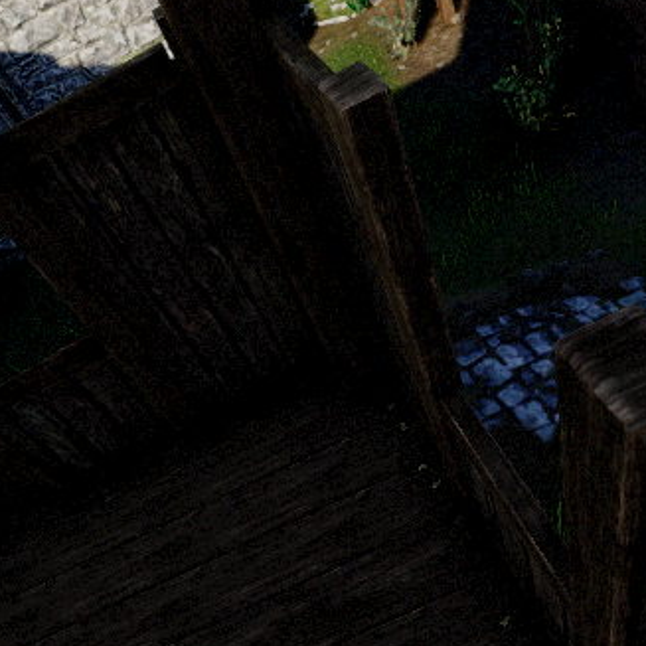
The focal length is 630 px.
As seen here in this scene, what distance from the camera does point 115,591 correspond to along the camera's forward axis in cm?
328

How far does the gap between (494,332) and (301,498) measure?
4928 millimetres

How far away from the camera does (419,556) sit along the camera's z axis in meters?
3.00

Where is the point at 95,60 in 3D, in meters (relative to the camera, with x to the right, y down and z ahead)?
(-5.62, -6.46, 14.79)

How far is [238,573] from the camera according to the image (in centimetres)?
317

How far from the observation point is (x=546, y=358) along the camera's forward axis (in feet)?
23.5

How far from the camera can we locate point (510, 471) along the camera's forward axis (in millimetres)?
2074

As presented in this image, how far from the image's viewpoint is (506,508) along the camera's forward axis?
6.77 ft

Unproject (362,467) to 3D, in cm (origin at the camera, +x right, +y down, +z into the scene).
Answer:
(18, 75, 336)

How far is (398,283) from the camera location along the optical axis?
186cm

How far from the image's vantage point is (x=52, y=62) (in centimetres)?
1445

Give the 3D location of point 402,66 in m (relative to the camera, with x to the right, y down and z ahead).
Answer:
(2.08, -7.14, 17.77)

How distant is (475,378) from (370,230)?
18.9 feet

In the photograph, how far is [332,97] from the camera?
1.47m
